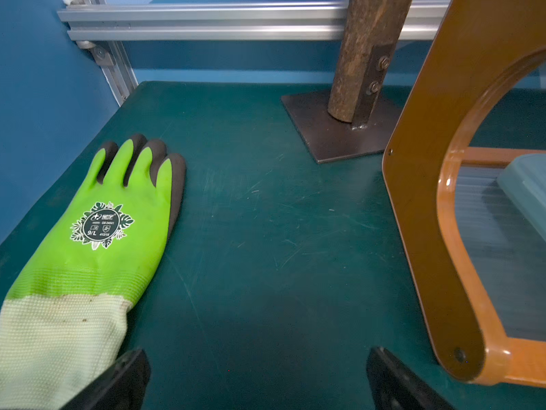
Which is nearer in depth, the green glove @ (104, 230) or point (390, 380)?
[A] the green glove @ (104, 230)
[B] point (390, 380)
B
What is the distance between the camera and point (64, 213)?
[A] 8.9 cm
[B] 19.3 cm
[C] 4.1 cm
B
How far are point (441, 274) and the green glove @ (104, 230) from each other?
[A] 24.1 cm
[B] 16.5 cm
A
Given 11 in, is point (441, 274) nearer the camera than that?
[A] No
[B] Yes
B
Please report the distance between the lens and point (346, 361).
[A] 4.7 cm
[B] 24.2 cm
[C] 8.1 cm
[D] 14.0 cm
D
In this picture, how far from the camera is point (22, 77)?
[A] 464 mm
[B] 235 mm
B
